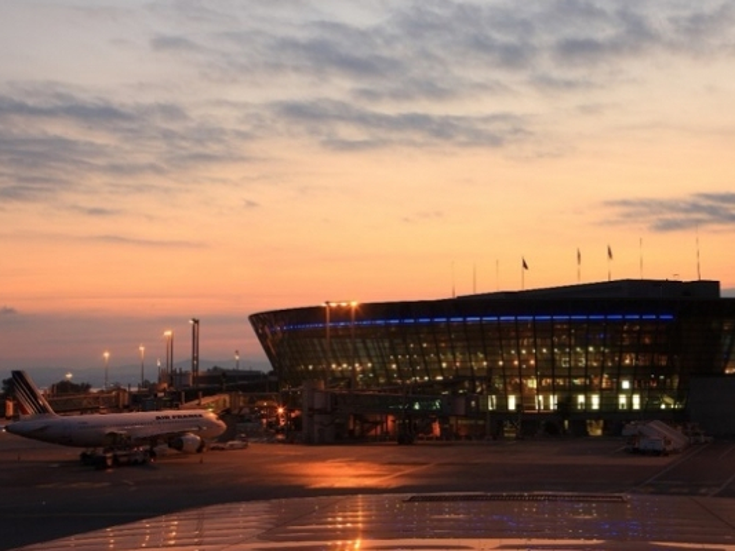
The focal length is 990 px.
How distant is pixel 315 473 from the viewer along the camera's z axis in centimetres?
7216

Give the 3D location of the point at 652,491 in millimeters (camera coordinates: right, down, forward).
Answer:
(16793, 12698, 57745)

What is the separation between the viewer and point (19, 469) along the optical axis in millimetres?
80184

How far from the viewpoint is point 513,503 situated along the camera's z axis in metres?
21.4

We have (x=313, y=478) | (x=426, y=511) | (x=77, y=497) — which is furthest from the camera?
(x=313, y=478)

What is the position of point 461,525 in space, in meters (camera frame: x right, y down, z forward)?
(1.64, 4.38, 17.31)

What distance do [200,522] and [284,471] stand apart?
55.0 m

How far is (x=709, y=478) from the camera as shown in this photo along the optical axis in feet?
220

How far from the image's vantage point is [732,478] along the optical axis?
67.2m

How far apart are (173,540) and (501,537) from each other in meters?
5.46

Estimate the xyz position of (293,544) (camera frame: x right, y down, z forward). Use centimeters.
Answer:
(-114, 416, 1537)

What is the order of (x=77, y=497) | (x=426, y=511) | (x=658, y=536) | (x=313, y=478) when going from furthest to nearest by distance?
(x=313, y=478) > (x=77, y=497) > (x=426, y=511) > (x=658, y=536)

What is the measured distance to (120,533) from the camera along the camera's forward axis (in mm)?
18507

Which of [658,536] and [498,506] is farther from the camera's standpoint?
[498,506]

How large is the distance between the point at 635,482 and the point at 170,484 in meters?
30.2

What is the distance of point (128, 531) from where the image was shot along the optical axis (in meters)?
18.9

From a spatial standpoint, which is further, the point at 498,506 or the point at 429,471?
the point at 429,471

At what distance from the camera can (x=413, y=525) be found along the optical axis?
17.6 meters

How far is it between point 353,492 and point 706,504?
36.0m

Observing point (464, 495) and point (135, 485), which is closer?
point (464, 495)

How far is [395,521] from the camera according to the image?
1854 centimetres

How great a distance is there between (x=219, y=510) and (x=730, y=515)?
11.1 meters

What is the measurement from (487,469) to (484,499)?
5269cm
